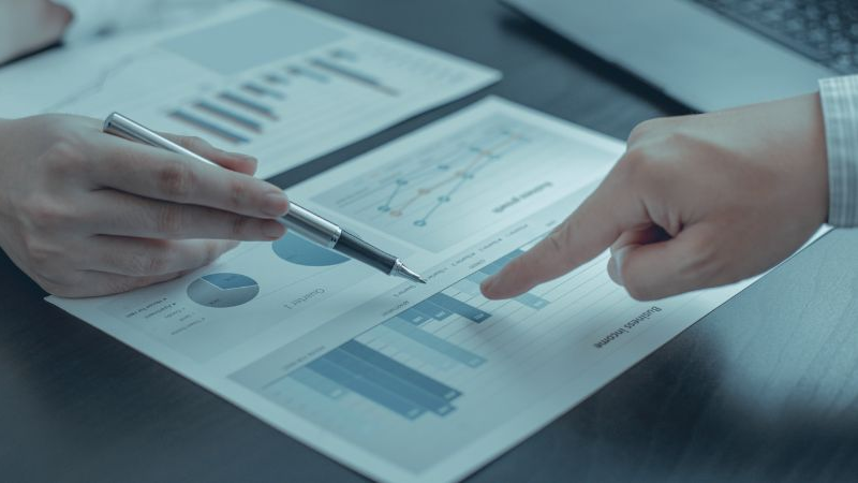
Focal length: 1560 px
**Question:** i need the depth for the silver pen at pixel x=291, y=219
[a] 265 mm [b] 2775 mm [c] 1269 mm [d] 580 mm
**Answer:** [d]

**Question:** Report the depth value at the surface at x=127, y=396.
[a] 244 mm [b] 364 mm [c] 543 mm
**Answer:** [c]

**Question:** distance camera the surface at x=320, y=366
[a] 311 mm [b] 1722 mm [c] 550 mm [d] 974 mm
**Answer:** [c]

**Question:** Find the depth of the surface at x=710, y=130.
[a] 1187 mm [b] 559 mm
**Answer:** [b]

